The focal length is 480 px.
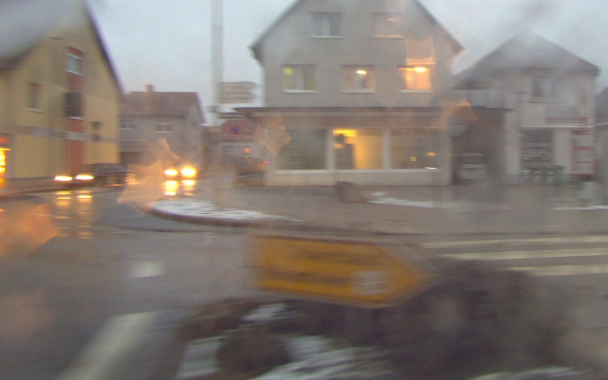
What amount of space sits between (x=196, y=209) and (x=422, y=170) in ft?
52.7

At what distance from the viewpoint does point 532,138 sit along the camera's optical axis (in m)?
25.8

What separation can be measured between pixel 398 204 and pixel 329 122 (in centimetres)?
1332

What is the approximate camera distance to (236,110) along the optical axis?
1231 cm

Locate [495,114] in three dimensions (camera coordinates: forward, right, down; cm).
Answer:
(2586, 1084, -411)

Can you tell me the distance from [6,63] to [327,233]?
81.0ft

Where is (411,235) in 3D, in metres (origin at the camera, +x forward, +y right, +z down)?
(8.56, 1.96, 0.80)

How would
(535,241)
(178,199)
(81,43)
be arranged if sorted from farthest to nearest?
(81,43) → (178,199) → (535,241)

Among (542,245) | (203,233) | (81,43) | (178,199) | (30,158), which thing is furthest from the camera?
(81,43)

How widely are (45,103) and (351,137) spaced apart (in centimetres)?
1822

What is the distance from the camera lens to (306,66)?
25657 mm

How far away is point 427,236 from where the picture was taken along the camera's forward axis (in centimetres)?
853

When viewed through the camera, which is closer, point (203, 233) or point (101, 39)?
point (203, 233)

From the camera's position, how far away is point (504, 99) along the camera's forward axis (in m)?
25.3

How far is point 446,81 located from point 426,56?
5.53ft

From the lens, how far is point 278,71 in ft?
83.1

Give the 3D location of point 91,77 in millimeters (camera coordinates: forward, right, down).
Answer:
(35305, -14601, -7626)

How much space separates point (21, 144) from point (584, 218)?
28.0m

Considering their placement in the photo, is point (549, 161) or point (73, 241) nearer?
point (73, 241)

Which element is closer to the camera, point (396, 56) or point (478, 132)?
point (396, 56)

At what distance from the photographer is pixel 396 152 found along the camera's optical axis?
2524 cm

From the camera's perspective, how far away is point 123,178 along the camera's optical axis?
2545cm

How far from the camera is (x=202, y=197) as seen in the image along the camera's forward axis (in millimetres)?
15317
